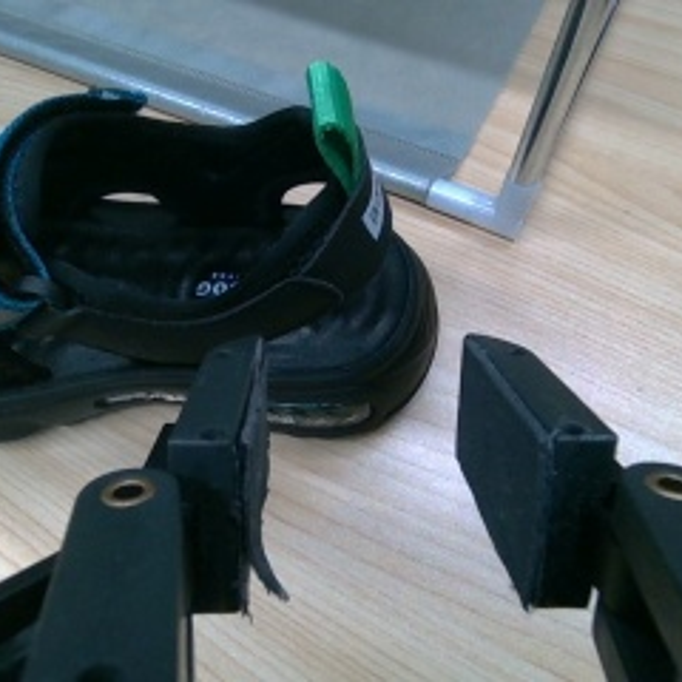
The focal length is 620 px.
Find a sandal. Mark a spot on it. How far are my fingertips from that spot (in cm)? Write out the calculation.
Where the fingertips would meet: pixel (363, 376), depth ≈ 11.2 cm
Sandal: pixel (92, 248), depth ≈ 20.0 cm
Ahead = object depth − fingertip depth = 20.0 − 11.2 = 8.8 cm
Right of the fingertips ≈ -8.1 cm
Down from the fingertips ≈ -3.6 cm
Distance = √(ahead² + right² + down²) = √(8.8² + (-8.1)² + (-3.6)²) = 12.5 cm
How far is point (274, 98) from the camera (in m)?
0.265
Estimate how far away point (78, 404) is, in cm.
18.1
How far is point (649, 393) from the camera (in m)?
0.196
